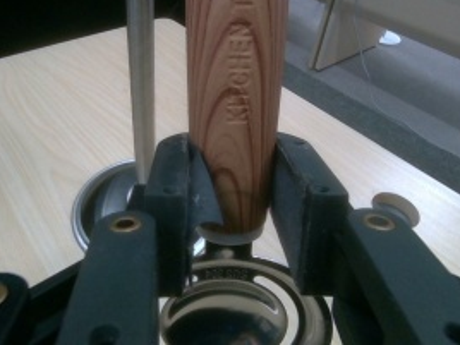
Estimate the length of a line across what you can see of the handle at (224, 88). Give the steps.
Physical size ≈ 2.3 cm
Edge pixels: (187, 88), (280, 88)
Size in the image = 280 − 187 = 93 px
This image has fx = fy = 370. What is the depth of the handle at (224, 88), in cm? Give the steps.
Distance = focal length × physical size / size in the image = 370 × 2.3 / 93 = 9.2 cm
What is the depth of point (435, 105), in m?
1.65
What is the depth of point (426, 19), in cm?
136.5
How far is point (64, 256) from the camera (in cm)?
33.5
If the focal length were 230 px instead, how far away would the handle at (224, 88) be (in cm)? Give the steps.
Distance = focal length × physical size / size in the image = 230 × 2.3 / 93 = 5.7 cm
